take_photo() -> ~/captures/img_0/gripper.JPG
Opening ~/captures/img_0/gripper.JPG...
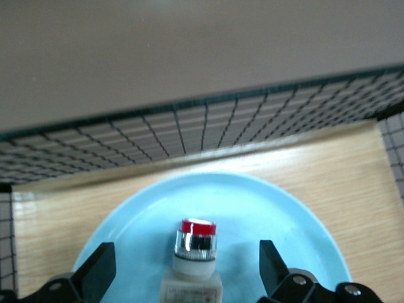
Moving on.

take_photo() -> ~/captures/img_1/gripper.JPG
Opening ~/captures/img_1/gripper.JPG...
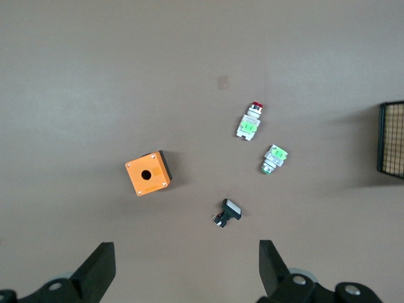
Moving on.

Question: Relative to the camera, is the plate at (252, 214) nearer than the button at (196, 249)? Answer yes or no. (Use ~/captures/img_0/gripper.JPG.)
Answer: No.

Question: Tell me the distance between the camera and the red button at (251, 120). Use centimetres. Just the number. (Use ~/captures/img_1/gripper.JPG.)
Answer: 53.3

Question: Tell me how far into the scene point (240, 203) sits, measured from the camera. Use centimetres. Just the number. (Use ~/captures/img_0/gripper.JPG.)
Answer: 18.3

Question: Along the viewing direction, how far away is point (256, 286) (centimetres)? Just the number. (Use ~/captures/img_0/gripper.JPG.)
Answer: 17.4

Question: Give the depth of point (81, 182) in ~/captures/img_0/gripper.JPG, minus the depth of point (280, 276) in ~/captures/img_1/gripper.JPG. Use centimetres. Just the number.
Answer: 6.8

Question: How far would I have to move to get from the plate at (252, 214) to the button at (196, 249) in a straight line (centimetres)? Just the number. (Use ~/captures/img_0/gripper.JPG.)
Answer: 5.2

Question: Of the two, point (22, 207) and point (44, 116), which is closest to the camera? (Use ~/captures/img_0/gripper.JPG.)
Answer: point (22, 207)

